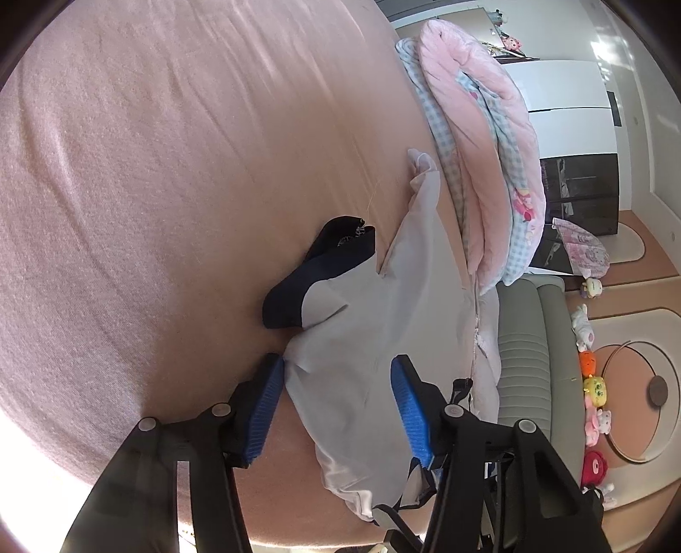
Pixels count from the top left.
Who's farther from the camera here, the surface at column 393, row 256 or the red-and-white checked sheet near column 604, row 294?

no red-and-white checked sheet in this image

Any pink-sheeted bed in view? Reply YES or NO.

YES

